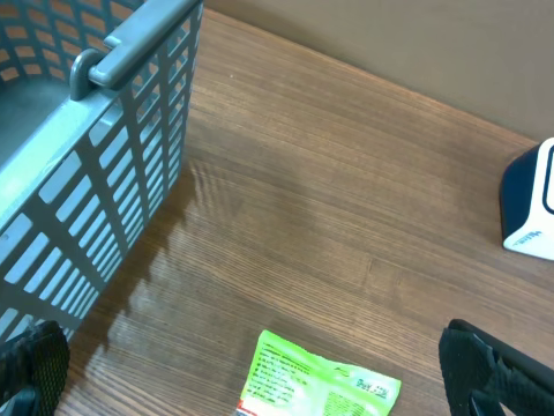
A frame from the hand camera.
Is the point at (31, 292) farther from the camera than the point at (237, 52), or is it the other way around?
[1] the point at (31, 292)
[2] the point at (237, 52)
2
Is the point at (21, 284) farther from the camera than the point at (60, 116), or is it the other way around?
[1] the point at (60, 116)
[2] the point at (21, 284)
2
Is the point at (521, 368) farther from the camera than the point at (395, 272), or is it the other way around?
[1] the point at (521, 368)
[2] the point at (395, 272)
2
